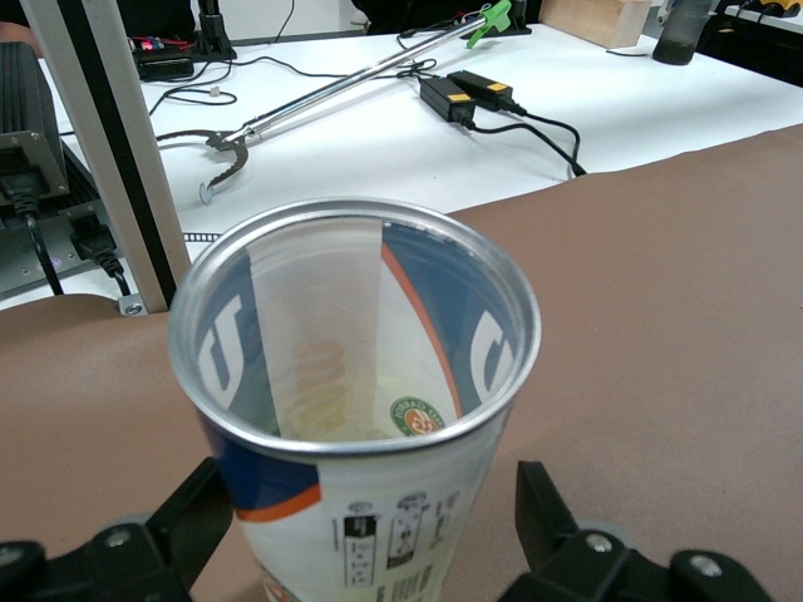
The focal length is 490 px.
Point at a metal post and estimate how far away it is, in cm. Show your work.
Location: (106, 151)
Endpoints: (85, 158), (152, 131)
Apparent size = √((152 - 85)² + (158 - 131)²) = 72 px
Real size ≈ 4.0 cm
Depth = focal length × real size / apparent size = 490 × 4.0 / 72 = 27.2 cm
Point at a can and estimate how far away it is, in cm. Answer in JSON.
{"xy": [377, 526], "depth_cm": 10.0}
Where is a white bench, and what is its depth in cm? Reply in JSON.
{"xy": [377, 139], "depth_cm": 64.6}
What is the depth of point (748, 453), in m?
0.315
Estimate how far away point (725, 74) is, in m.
0.960
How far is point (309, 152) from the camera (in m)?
0.610
